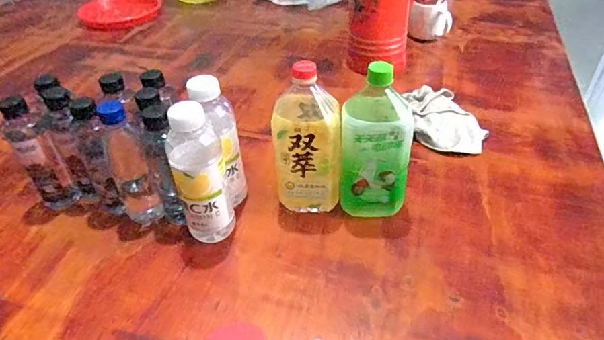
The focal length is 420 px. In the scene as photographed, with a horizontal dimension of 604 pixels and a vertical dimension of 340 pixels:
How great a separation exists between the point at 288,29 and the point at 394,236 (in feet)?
2.590

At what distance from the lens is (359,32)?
2.921 feet

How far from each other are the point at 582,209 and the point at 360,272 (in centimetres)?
33.6

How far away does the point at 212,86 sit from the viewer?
53.9 cm

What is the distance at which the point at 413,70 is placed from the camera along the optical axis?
95.9cm

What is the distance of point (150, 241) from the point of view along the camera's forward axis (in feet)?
1.947

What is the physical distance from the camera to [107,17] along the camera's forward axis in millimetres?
1380

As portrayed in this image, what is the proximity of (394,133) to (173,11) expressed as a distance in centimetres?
115.2

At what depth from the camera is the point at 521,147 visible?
0.711 m

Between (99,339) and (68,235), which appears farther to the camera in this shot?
(68,235)

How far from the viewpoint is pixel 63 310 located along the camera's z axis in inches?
20.19

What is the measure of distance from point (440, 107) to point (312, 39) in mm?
471

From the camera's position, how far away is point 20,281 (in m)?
0.550

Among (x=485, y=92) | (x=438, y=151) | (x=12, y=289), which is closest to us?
(x=12, y=289)

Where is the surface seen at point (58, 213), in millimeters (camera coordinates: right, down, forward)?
(-370, 66, 646)

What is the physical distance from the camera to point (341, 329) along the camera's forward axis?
480 millimetres

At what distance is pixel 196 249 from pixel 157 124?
0.176m

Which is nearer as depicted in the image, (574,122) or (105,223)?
(105,223)

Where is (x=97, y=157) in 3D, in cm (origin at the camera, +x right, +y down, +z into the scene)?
(-28.3, -1.7, 58.8)

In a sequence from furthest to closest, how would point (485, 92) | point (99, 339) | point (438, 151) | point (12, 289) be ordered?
point (485, 92), point (438, 151), point (12, 289), point (99, 339)

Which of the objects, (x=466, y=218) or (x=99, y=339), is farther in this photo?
(x=466, y=218)

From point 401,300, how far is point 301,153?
218 mm

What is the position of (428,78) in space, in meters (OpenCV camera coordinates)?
(0.272, -0.198, 0.917)
